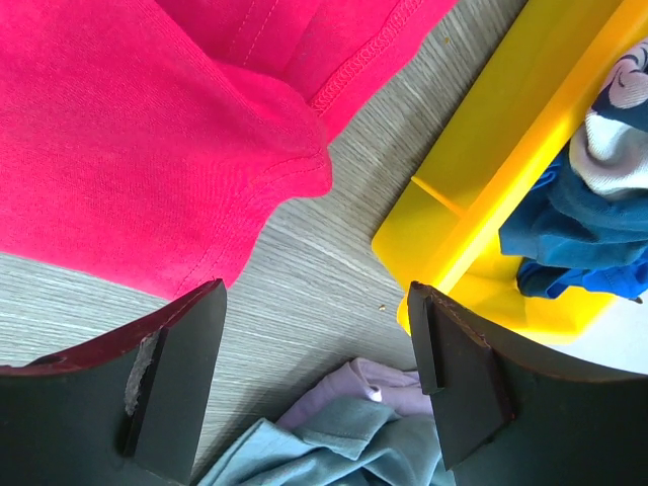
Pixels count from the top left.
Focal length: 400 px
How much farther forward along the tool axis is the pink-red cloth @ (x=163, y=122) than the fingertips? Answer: Close to 1.5 in.
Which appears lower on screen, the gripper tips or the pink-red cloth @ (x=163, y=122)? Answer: The gripper tips are lower in the image.
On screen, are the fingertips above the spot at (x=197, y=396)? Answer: Yes.
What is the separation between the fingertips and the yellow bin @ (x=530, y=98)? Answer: 4.8 in, roughly.
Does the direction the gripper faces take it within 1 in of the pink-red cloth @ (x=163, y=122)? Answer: no
